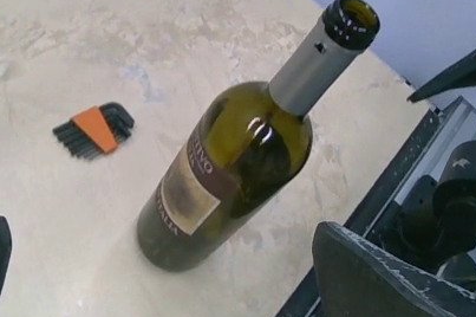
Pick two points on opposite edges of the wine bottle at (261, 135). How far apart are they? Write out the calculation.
Real size ≈ 7.0 cm
Opposite edges: (221, 94), (298, 172)
Size in the image = √((298 − 221)² + (172 − 94)²) = 110 px
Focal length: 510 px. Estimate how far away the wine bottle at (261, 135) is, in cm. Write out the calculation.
Distance from the camera = focal length × real size ÷ size in the image = 510 × 7.0 ÷ 110 = 32.5 cm
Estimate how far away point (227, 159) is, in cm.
32.0
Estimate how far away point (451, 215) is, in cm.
47.5
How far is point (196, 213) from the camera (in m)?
0.363
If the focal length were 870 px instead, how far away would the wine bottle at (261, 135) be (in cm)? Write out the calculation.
Distance from the camera = focal length × real size ÷ size in the image = 870 × 7.0 ÷ 110 = 55.4 cm
